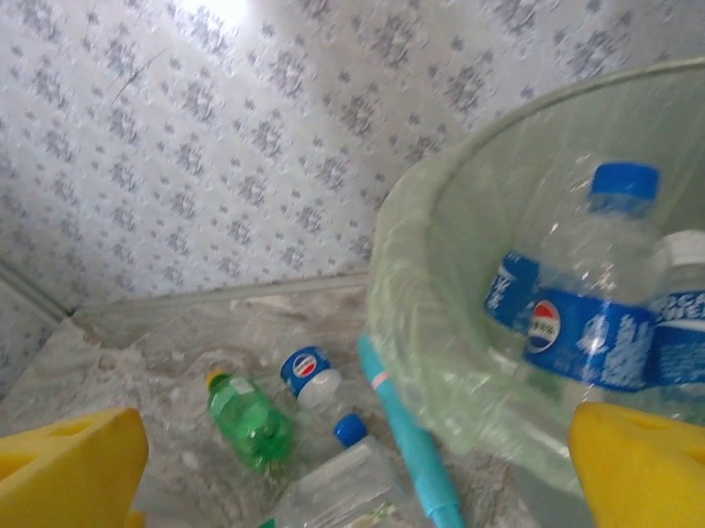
### Approaching the blue-capped bottle @ x=606, y=257 to sweep it over to the green bottle @ x=258, y=431: come at it from the right or left, in camera terms?
right

### To look directly at the blue-capped bottle @ x=606, y=257, should a person facing the camera head-on turn left or right?
left

### If this scene were split into depth-ordered layers for compositing, would the layer for the green bottle @ x=258, y=431 sit above the layer for the blue-capped bottle @ x=606, y=257?
no

### Would at least one of these be false in the camera view: 'the green bottle @ x=258, y=431 is left of the gripper', 'the gripper is right of the green bottle @ x=258, y=431'?
no

